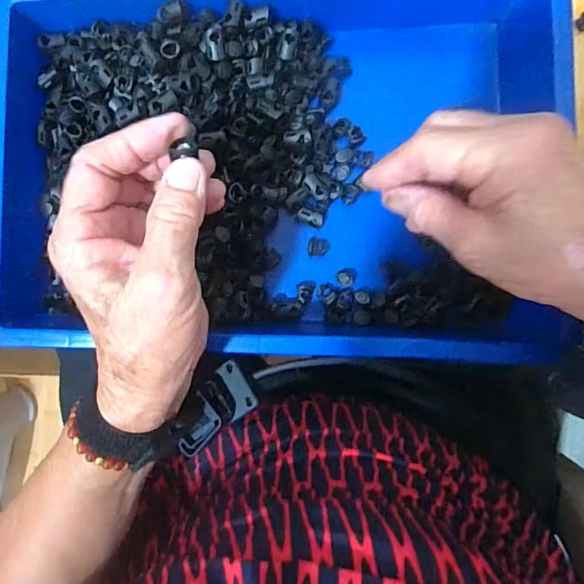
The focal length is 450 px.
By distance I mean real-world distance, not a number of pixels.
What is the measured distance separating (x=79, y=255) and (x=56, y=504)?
0.147 metres

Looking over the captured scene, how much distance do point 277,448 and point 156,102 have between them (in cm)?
25.9

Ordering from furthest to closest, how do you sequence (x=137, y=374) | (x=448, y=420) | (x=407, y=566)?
1. (x=448, y=420)
2. (x=407, y=566)
3. (x=137, y=374)

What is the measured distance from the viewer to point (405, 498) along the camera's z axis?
317 mm

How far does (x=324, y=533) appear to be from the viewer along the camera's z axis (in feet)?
0.912

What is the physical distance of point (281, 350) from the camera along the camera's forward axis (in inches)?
11.32

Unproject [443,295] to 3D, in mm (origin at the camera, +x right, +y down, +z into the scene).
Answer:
(99, -1, 334)

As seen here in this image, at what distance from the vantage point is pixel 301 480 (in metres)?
0.320

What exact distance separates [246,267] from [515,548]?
25.1cm

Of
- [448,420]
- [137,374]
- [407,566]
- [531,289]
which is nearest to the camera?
[137,374]

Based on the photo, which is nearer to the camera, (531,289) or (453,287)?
(531,289)

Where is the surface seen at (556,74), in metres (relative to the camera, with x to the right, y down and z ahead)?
(0.153, -0.131, 0.288)

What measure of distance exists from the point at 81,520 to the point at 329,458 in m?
0.167

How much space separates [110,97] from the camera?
0.290 m

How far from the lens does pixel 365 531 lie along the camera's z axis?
0.929 feet

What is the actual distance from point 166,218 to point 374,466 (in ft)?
0.766

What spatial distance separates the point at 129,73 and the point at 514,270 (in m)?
0.262

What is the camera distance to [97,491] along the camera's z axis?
0.242m

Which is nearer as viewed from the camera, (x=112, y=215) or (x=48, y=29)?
(x=112, y=215)

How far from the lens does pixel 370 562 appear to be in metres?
0.269

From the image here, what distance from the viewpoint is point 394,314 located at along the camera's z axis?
334mm

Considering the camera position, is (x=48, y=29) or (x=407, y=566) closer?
(x=407, y=566)

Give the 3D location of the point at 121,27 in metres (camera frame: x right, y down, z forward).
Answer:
(-0.124, -0.191, 0.295)
